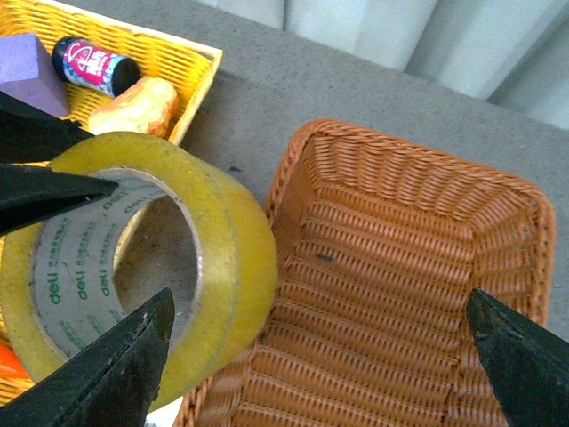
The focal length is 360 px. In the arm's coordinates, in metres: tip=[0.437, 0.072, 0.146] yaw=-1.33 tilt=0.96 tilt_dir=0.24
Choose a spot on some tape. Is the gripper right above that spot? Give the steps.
Tape: at (60, 298)
Spot straight below the gripper: (288, 355)
Error right in the picture ≈ -0.106 m
Error up in the picture ≈ 0.010 m
Picture right, in the arm's axes = (cos(yaw), sin(yaw)) = (cos(-1.33), sin(-1.33)) = (0.238, -0.971)
Picture up, in the arm's axes = (-sin(yaw), cos(yaw)) = (0.971, 0.238)
Move = error right * picture right + error up * picture up = -0.106 * (0.238, -0.971) + 0.010 * (0.971, 0.238) = (-0.016, 0.105) m
Goal = tip + move = (0.437, 0.072) + (-0.016, 0.105) = (0.421, 0.177) m
Distance to move = sqrt((-0.016)^2 + 0.105^2) = 0.106 m
Lined up (within 0.02 m)? 0.106 >= 0.02, so no
